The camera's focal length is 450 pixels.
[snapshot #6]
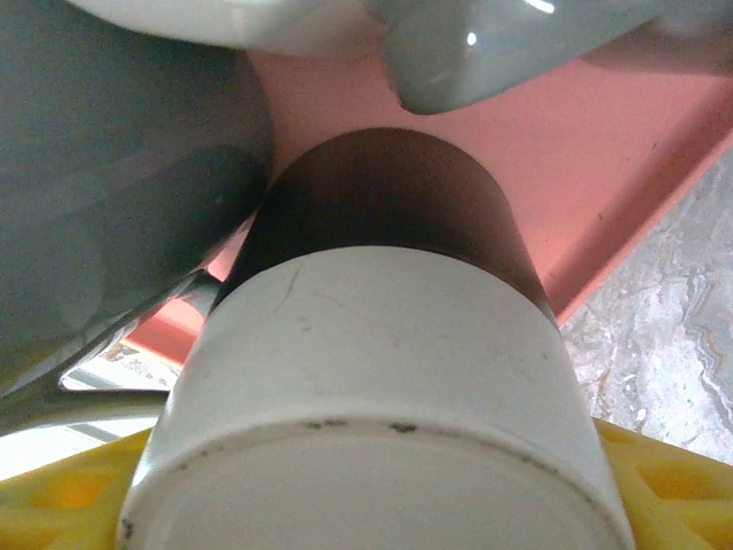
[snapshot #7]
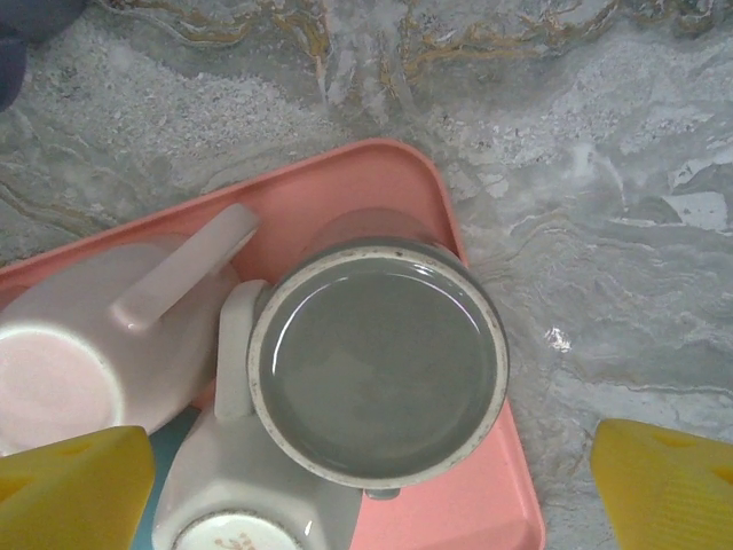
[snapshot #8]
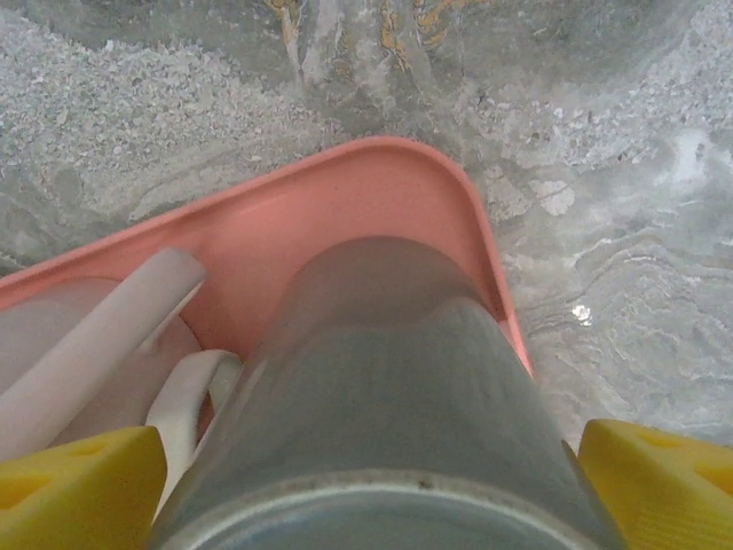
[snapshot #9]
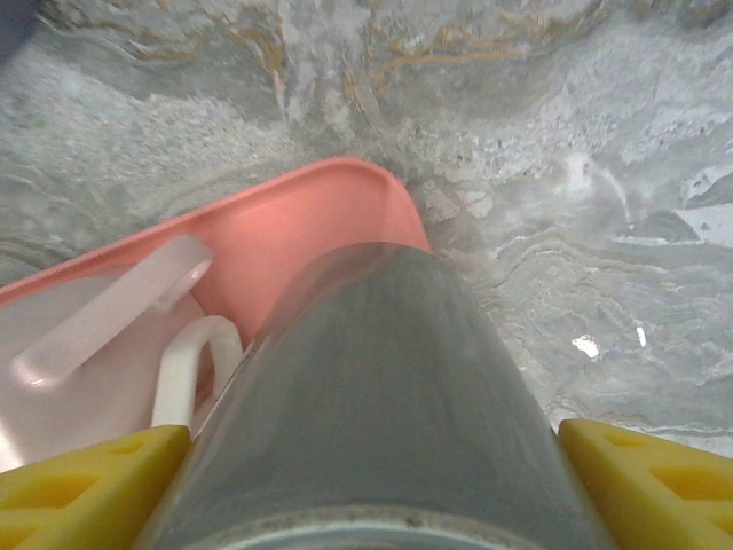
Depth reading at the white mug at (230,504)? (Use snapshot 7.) ~14.0 centimeters
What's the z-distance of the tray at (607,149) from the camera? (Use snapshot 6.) ~12.8 centimeters
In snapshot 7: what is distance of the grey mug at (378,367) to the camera ~12.9 centimeters
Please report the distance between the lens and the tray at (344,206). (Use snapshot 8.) ~15.4 centimeters
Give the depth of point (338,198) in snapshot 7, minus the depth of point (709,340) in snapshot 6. 6.8 centimeters
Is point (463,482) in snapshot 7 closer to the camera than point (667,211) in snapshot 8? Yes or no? no
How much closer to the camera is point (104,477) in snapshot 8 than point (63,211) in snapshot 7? 15.9 centimeters
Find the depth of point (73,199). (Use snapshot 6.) ~6.3 centimeters
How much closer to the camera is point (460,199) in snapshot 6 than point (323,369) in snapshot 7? 3.6 centimeters
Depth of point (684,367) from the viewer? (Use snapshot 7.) ~25.0 centimeters
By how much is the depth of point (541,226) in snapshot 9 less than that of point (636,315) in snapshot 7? 3.9 centimeters
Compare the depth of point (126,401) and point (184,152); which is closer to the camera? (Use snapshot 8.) point (126,401)
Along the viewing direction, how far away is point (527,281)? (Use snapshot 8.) ~16.5 centimeters
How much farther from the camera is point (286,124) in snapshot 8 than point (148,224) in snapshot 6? 7.3 centimeters
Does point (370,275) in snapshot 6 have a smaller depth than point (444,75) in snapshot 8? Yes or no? yes
